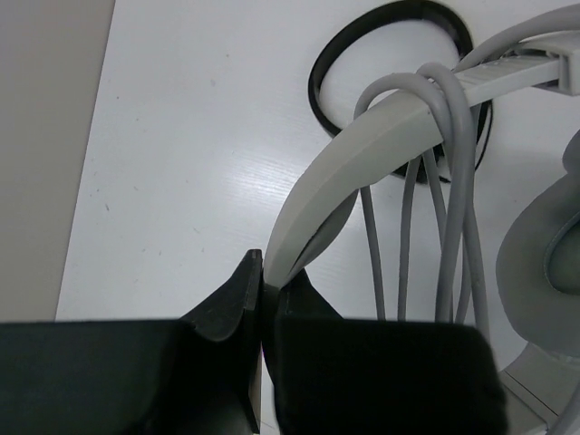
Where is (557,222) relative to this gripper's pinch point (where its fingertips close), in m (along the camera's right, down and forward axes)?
(0.135, -0.016, 0.021)

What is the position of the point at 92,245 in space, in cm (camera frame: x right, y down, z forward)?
(-25.2, 3.1, 45.3)

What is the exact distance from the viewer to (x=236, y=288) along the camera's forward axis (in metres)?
0.100

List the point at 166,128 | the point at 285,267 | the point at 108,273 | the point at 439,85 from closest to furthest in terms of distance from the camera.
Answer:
the point at 439,85, the point at 285,267, the point at 166,128, the point at 108,273

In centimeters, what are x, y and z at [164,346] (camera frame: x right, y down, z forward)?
(-1.3, 1.3, 3.7)

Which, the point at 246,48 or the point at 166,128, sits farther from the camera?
the point at 166,128

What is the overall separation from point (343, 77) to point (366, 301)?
23.1cm

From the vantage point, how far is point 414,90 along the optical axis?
0.082m

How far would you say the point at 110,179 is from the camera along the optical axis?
44.3 cm

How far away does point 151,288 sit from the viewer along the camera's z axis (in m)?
0.432

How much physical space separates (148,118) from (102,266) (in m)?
0.196

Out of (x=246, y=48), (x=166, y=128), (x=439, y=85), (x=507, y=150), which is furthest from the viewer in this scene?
(x=166, y=128)

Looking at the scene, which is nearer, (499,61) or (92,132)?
(499,61)

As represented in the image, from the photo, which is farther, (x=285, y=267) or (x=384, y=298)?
(x=384, y=298)

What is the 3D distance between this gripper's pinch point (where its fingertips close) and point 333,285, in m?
0.237

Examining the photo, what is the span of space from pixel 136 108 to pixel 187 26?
0.113 m

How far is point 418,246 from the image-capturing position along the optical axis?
0.351 metres

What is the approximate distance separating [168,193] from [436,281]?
1.022 feet

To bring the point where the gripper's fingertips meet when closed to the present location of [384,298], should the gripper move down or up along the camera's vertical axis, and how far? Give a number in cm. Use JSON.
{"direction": "down", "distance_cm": 6.2}

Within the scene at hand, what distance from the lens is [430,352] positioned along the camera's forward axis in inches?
1.27

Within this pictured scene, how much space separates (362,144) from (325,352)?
0.060 metres

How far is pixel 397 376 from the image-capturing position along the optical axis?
0.031 meters

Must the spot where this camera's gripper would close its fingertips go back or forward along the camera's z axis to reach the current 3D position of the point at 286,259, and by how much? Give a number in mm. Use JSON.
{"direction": "back", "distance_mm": 51}

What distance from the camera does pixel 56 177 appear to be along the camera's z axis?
1.390ft

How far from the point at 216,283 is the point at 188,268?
0.125ft

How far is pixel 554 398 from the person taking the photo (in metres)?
0.168

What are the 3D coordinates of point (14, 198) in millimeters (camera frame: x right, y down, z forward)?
(-301, -25, 383)
